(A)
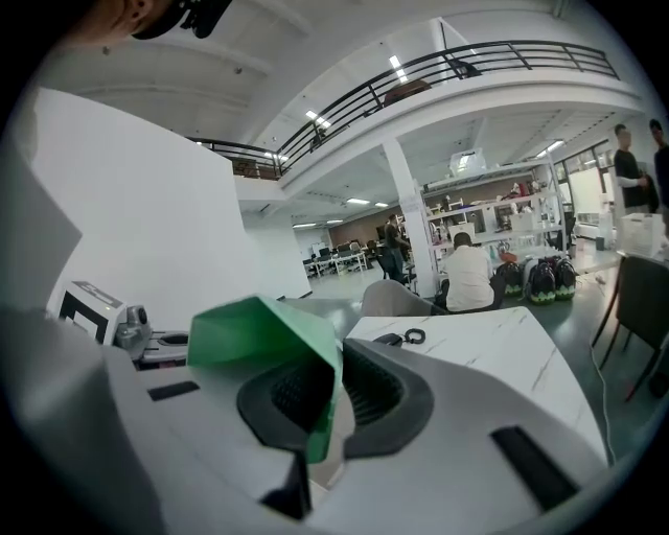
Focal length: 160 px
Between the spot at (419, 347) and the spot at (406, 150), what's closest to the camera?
The spot at (419, 347).

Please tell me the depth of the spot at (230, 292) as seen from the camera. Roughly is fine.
Approx. 1.0 m.

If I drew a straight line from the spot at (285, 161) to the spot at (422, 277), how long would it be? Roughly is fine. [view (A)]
Approx. 3.6 m.

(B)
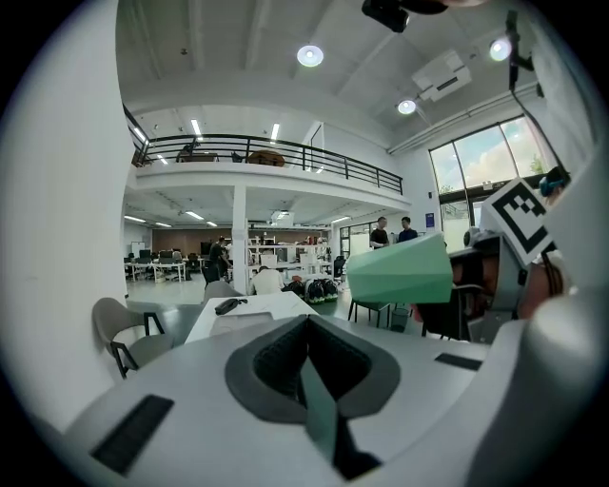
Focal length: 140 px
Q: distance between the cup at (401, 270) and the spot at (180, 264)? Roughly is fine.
Approx. 6.4 m.

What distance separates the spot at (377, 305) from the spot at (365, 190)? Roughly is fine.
Approx. 3.1 m.

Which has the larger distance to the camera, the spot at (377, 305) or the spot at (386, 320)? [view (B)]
The spot at (386, 320).

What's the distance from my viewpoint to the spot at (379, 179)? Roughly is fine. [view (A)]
Approx. 3.8 m.

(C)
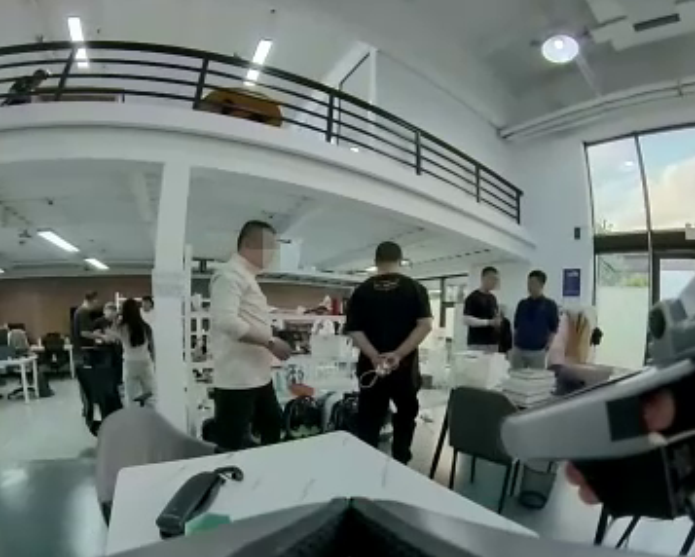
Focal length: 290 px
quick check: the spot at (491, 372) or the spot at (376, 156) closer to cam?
The spot at (491, 372).

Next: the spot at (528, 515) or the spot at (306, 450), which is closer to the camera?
The spot at (306, 450).

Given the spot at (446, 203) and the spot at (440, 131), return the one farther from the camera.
The spot at (440, 131).

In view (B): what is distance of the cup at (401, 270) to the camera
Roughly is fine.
Approx. 0.1 m.

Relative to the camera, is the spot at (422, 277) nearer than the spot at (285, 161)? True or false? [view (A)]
True.

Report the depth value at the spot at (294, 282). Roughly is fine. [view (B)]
Approx. 2.9 m.

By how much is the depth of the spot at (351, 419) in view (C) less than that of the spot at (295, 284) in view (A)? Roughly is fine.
2.2 m.

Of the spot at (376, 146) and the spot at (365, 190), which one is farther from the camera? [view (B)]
The spot at (376, 146).

